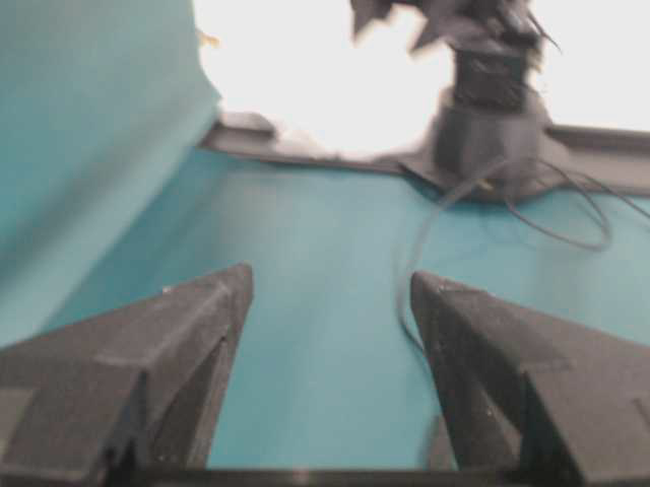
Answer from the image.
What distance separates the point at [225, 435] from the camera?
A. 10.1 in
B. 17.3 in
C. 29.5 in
B
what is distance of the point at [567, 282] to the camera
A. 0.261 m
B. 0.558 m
B
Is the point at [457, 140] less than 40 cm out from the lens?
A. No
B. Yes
A
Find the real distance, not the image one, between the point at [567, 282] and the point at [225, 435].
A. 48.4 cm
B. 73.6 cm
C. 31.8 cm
C
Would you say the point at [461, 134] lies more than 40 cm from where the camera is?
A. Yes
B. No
A
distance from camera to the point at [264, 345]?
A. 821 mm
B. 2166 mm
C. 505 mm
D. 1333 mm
C
